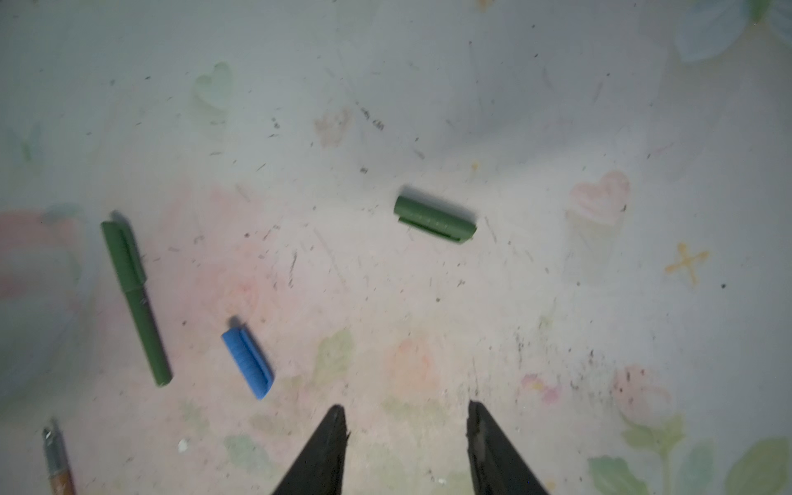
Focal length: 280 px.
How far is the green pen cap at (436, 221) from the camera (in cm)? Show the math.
Real size: about 5.7 cm
Endpoints: (394, 206), (472, 235)
Size in pixels = sqrt((472 - 394)^2 + (235 - 206)^2) = 83 px
Distance from the camera = focal length * real size / size in pixels = 280 * 5.7 / 83 = 19.2 cm
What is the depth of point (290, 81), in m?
0.211
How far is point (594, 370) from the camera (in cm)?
19.6
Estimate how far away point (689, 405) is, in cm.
18.9
